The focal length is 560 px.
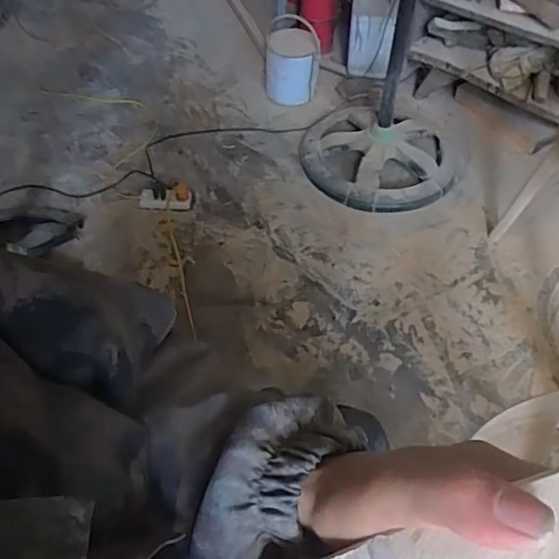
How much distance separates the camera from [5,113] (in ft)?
5.604

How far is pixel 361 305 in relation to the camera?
1.408 meters

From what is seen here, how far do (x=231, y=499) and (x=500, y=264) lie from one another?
140.3 cm

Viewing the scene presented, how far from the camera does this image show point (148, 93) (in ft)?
6.039

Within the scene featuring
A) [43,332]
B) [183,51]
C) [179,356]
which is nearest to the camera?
[43,332]

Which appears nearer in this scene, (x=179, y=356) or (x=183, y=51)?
(x=179, y=356)

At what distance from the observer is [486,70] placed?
5.618 ft

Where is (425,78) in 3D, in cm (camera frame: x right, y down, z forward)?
(50.3, -69.0, 192.4)

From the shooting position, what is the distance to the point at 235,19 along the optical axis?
7.097 ft

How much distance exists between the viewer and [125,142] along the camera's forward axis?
1710 mm

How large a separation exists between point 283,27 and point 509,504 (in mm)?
1861

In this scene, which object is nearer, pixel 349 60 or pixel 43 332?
pixel 43 332

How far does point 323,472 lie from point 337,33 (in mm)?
2024

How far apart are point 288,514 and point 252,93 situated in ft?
5.906

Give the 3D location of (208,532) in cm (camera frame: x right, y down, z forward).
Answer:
(-3.6, 12.8, 28.4)

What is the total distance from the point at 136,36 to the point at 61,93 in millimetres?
439

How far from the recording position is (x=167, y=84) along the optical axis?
72.97 inches

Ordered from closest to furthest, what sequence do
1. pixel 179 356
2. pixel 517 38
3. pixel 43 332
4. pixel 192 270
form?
1. pixel 43 332
2. pixel 179 356
3. pixel 192 270
4. pixel 517 38

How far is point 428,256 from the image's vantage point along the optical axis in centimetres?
152.0

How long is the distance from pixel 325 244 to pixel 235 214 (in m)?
0.267

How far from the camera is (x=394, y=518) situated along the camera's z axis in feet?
0.718

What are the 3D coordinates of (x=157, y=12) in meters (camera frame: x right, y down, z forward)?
(-0.470, -1.029, 2.155)

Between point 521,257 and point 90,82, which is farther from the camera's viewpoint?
point 90,82
